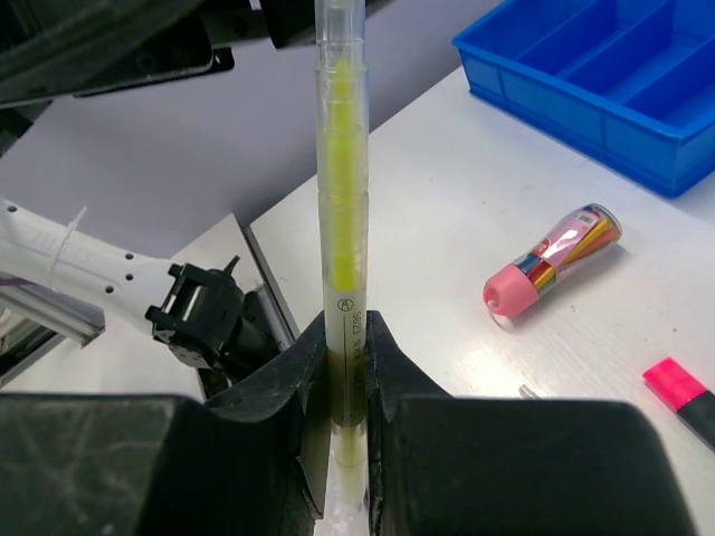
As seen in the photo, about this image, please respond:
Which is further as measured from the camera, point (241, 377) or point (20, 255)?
point (241, 377)

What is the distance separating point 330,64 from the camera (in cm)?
7.9

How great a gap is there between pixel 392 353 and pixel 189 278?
1.174 ft

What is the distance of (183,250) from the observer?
0.722 meters

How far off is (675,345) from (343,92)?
37.4 cm

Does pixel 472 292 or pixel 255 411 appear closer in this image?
pixel 255 411

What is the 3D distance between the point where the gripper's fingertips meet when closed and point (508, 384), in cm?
28.0

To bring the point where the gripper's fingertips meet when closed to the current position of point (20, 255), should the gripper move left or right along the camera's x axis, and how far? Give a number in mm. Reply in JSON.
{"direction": "left", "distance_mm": 291}

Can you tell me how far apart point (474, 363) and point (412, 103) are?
45.3cm

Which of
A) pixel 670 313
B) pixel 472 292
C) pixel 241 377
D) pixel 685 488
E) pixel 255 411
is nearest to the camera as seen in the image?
pixel 255 411

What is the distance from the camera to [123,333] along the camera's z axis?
0.672 meters

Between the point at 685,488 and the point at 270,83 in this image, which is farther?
the point at 270,83

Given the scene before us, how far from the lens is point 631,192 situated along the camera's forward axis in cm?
43.6

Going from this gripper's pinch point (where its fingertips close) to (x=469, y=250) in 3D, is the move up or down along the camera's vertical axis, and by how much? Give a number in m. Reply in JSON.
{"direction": "up", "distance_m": 0.035}

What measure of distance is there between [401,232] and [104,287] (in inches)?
12.73

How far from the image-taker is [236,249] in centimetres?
66.3

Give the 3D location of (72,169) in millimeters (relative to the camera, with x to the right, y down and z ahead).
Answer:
(-398, -129, 585)

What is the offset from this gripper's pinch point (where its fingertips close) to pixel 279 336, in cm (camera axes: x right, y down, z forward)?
(-9.9, 6.7, 37.7)

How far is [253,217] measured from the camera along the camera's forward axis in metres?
0.744

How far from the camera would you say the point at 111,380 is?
623 mm

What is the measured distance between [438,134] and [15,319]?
89.0cm

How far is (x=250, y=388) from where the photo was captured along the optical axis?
0.082m

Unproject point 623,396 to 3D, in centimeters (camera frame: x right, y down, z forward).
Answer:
(20.0, 10.3, 33.8)

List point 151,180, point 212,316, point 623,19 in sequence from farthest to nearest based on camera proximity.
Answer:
1. point 151,180
2. point 623,19
3. point 212,316

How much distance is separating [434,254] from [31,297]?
590mm

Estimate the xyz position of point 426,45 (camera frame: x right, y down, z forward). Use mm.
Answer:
(95, -354, 702)

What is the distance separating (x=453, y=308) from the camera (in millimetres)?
450
